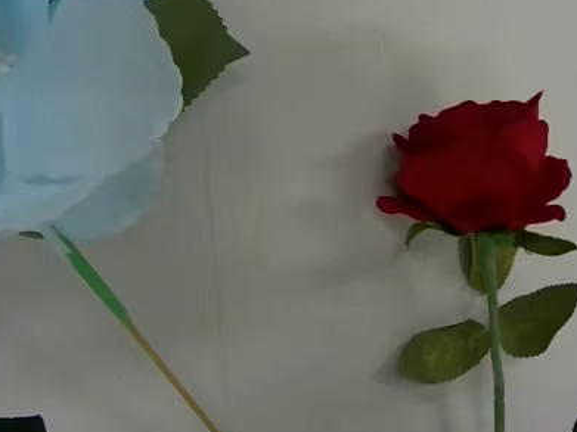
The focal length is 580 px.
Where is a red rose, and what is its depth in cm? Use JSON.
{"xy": [468, 165], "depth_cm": 25.9}
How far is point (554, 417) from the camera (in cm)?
34.9
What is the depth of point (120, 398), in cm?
23.9
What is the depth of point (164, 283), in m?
0.251
